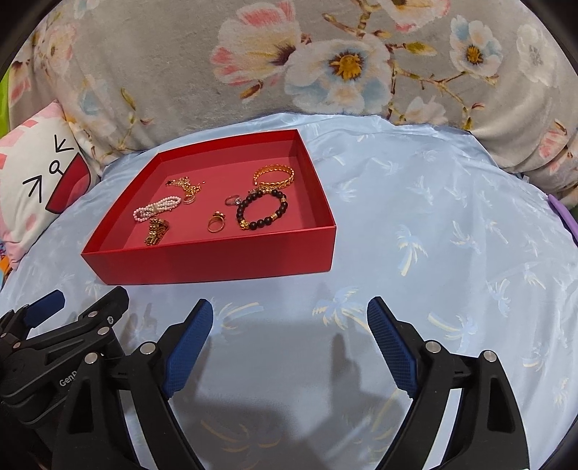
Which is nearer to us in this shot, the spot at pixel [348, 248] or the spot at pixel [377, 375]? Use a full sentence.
Depth-wise, of the spot at pixel [348, 248] and the spot at pixel [377, 375], the nearer is the spot at pixel [377, 375].
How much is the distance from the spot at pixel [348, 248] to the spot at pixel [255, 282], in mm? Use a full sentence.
The direct distance between the spot at pixel [348, 248] and the spot at pixel [255, 282] works out to 90 millimetres.
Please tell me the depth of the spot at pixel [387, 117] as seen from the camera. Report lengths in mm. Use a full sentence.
The spot at pixel [387, 117] has a depth from the camera of 418 millimetres.
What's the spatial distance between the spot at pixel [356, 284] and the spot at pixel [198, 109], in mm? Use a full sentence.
The distance separating the spot at pixel [356, 284] and the spot at pixel [198, 109] is roughly 467 millimetres.
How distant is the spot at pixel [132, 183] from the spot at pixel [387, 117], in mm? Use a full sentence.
The spot at pixel [387, 117] and the spot at pixel [132, 183] are 514 millimetres apart.
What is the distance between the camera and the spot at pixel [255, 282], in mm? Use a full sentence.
The spot at pixel [255, 282] lies at roughly 183 millimetres from the camera.
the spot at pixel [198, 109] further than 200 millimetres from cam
Yes.
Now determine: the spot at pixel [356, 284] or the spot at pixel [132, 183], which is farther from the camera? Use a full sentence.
Of the pair the spot at pixel [356, 284] and the spot at pixel [132, 183], the one farther out is the spot at pixel [132, 183].
